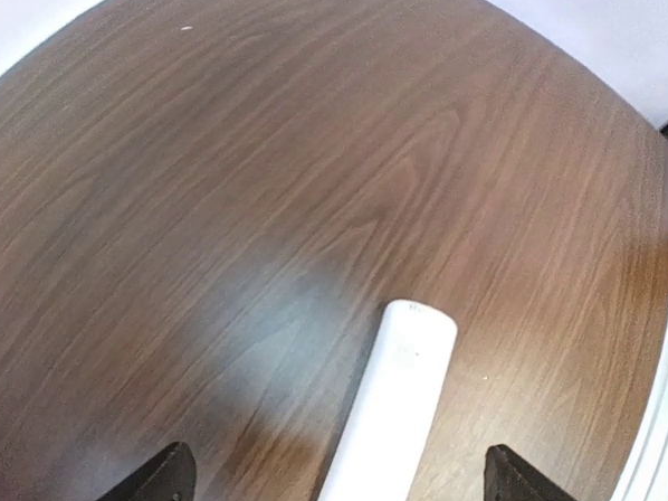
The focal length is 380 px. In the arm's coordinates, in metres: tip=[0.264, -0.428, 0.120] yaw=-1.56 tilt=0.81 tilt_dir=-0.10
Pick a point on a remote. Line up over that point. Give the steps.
Remote: at (373, 469)
Going straight down, the gripper lands at: (315, 442)
Gap right in the image ≈ 0.029 m
Gap up in the image ≈ -0.013 m
Image right, in the arm's axes = (cos(yaw), sin(yaw)) = (cos(-1.56), sin(-1.56)) = (0.011, -1.000)
Image up, in the arm's axes = (-sin(yaw), cos(yaw)) = (1.000, 0.011)
Move = gap right * image right + gap up * image up = 0.029 * (0.011, -1.000) + (-0.013) * (1.000, 0.011) = (-0.013, -0.029) m
New position = tip + move = (0.264, -0.428) + (-0.013, -0.029) = (0.251, -0.457) m
Length of the move = sqrt((-0.013)^2 + (-0.029)^2) = 0.032 m
Lined up before moving (within 0.02 m)? 0.032 >= 0.02, so no
